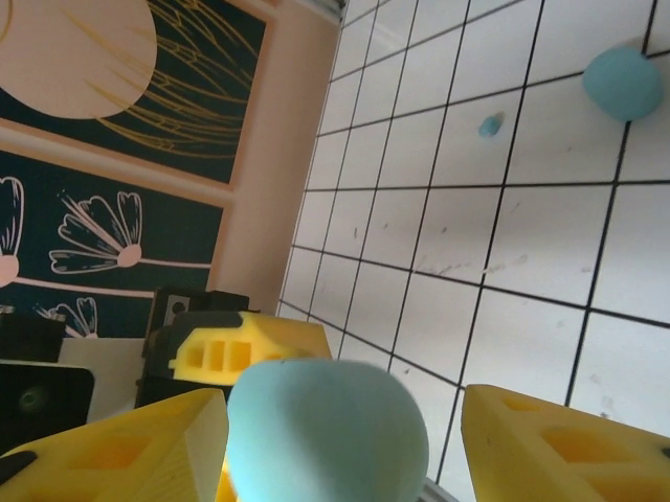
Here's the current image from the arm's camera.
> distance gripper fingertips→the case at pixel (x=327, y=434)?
7 millimeters
